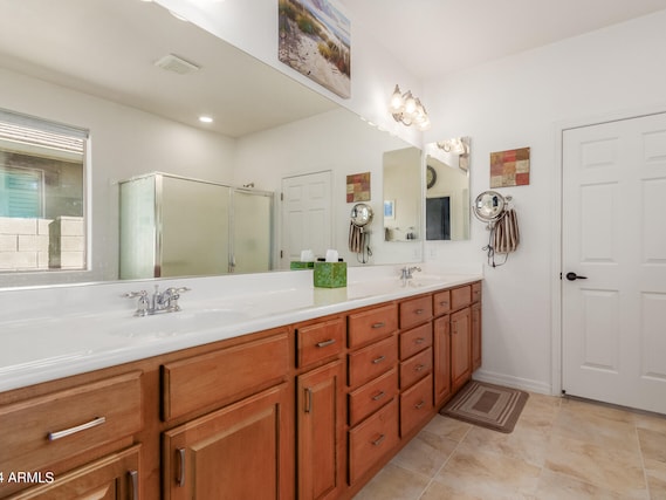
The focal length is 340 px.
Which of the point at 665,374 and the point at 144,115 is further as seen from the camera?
the point at 665,374

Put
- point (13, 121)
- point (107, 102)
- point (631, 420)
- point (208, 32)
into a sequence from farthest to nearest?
point (631, 420), point (208, 32), point (107, 102), point (13, 121)

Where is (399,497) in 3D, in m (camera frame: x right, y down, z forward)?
(0.30, 1.11, 1.53)

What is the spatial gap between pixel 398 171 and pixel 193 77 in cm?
177

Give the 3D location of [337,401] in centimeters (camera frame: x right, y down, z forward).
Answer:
(2, 59, 134)

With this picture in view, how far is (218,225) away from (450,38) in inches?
88.6

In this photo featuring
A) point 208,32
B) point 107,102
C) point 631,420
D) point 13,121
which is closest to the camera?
point 13,121

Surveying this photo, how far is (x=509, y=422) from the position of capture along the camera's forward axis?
214cm

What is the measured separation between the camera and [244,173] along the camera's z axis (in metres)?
1.64

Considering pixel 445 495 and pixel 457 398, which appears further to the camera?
pixel 457 398

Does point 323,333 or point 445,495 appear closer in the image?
point 323,333

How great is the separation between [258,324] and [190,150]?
33.4 inches

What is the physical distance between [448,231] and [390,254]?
2.24ft

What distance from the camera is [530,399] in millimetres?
2477

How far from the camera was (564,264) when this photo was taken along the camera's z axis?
250 cm

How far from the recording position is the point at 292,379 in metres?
1.16

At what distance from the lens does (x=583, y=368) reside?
244 centimetres

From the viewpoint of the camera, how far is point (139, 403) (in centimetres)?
79

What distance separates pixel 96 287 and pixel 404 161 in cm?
238

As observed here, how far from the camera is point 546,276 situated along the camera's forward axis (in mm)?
2568

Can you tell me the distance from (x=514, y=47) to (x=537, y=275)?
1797 millimetres

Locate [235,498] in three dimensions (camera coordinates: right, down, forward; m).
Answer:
(-0.27, 0.69, 0.97)

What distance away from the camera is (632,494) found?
58.5 inches
